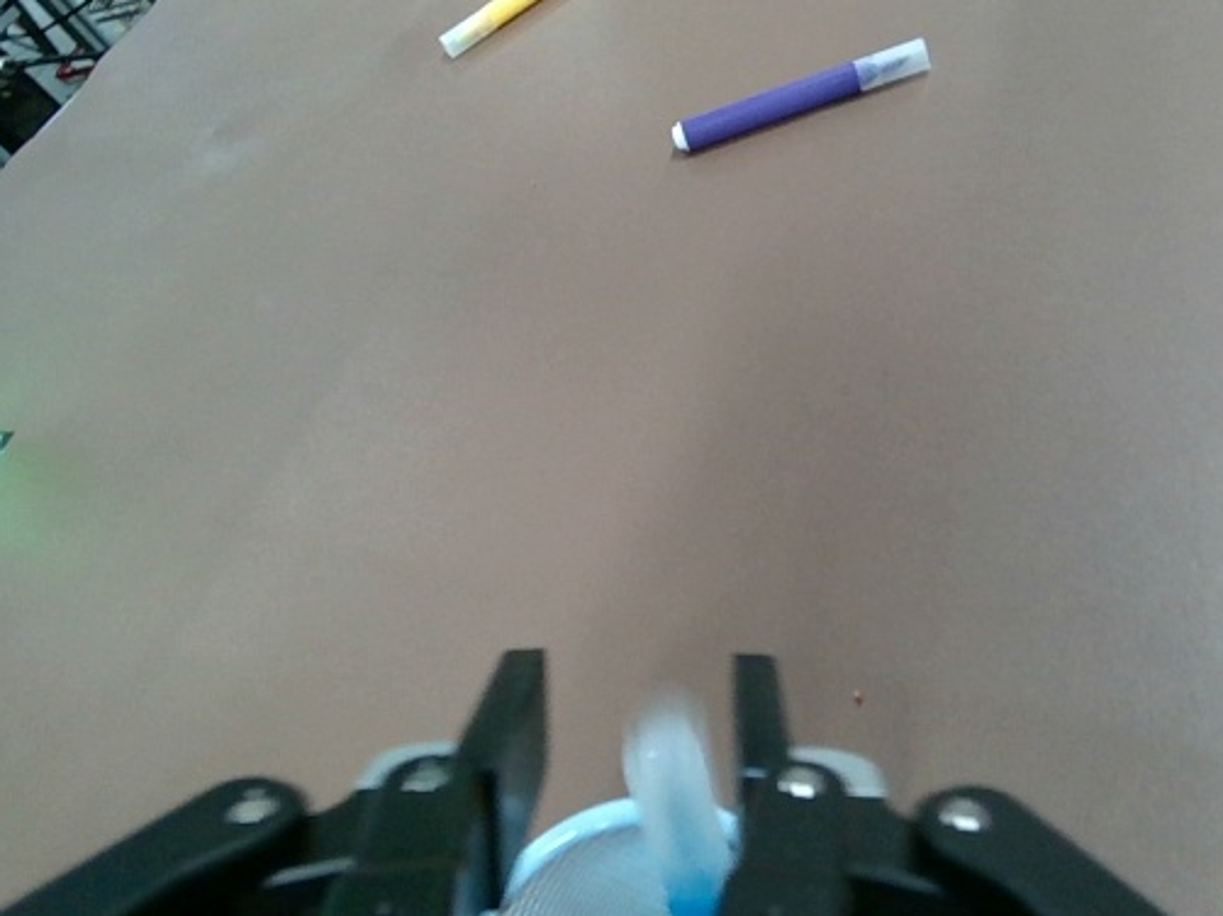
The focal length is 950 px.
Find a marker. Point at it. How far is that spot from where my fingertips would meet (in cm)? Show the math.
Where the fingertips would meet: pixel (643, 710), depth ≈ 16.4 cm
Marker: pixel (907, 59), depth ≈ 45.9 cm
Ahead = object depth - fingertip depth = 45.9 - 16.4 = 29.5 cm
Right of the fingertips ≈ 10.9 cm
Down from the fingertips ≈ -21.0 cm
Total distance = √(ahead² + right² + down²) = √(29.5² + 10.9² + (-21.0)²) = 37.8 cm
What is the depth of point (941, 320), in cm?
37.0
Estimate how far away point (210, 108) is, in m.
0.690
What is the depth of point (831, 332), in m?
0.384
